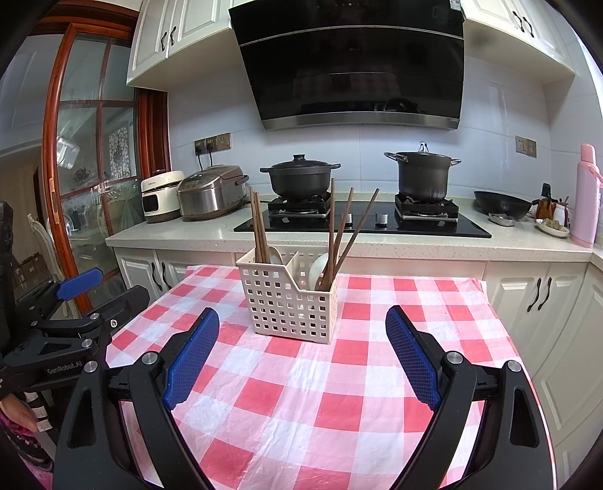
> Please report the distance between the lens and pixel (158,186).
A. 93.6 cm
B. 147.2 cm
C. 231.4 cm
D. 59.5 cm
A
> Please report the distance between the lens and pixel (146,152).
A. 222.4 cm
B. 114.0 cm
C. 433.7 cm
B
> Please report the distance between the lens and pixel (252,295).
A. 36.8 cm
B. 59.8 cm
A
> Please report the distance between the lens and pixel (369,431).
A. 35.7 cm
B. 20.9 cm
B
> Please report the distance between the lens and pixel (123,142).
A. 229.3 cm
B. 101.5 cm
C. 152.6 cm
B
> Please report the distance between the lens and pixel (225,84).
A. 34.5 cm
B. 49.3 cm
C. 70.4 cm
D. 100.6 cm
D
